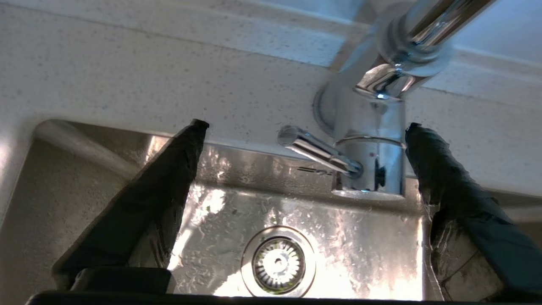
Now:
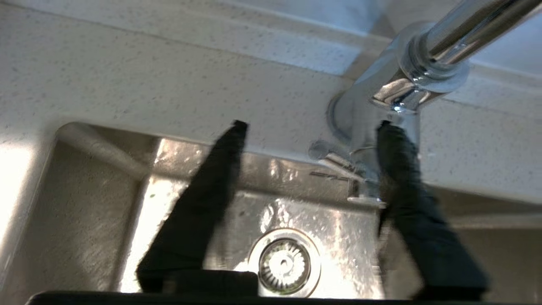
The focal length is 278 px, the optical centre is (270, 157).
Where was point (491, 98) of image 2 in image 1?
[483, 87]
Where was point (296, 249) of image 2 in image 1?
[290, 247]
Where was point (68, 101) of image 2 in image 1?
[45, 97]
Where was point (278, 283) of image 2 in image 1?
[273, 282]
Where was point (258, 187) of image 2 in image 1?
[249, 184]
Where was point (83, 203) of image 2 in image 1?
[67, 203]
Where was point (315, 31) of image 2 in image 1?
[297, 20]
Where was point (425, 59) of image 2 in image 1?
[405, 42]
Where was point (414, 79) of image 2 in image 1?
[396, 64]
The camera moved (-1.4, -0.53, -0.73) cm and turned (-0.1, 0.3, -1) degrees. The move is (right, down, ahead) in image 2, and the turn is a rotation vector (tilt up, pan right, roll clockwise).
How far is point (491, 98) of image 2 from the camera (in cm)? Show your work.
Same point in image 1: (483, 87)
Lens distortion: small
With the camera's turn undone = (483, 87) rotated by (0.1, -0.3, 1) degrees = (482, 90)
Disparity in x = 482 - 491 = -9 px, too small to triangulate
Estimated depth ≈ 26.4 cm
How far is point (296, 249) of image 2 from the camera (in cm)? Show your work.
Same point in image 1: (290, 247)
Lens distortion: small
With the camera's turn undone = (290, 247) rotated by (0.1, -0.3, 1) degrees = (287, 247)
Disparity in x = 287 - 296 = -9 px, too small to triangulate
Estimated depth ≈ 43.2 cm
